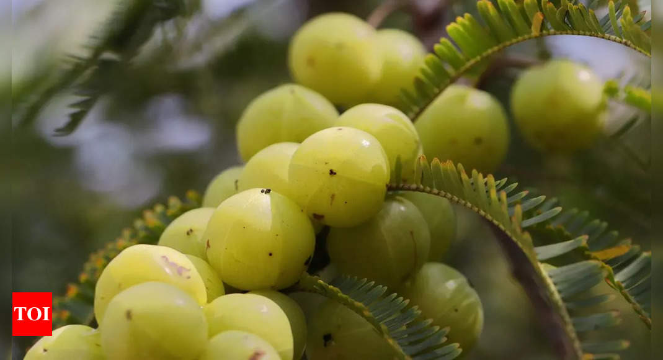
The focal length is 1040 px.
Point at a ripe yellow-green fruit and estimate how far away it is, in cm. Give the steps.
Location: (147, 272)
Edge pixels: (97, 281), (195, 268)
Size in the image = √((195 − 97)² + (281 − 268)²) = 99 px
Actual size ≈ 2.6 cm
Distance = focal length × actual size / size in the image = 1040 × 2.6 / 99 = 27.3 cm
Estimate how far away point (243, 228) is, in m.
0.287
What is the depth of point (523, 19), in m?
0.328
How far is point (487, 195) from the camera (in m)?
0.283
